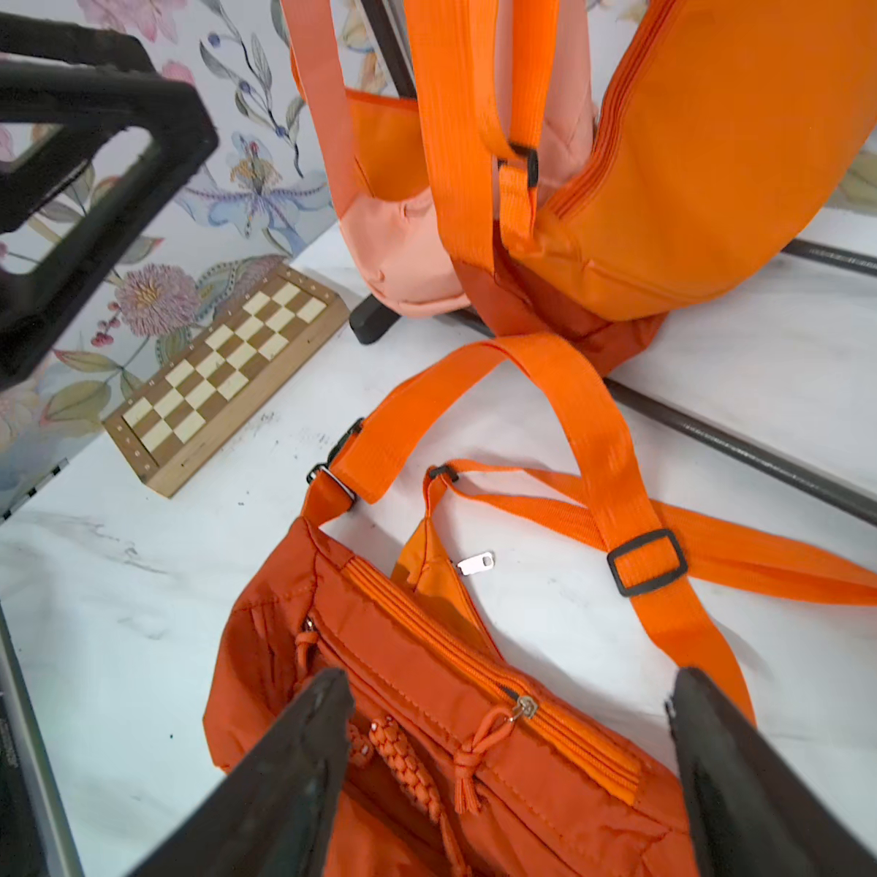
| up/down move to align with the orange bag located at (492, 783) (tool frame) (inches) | down by 7.2 |
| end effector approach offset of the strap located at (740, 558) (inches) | 6.6 |
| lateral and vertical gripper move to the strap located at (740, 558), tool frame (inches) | right by 5.4 and down by 4.4 |
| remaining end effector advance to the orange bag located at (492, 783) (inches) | 3.4 |
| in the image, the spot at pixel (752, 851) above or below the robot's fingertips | below |
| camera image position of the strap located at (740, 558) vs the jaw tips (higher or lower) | higher |
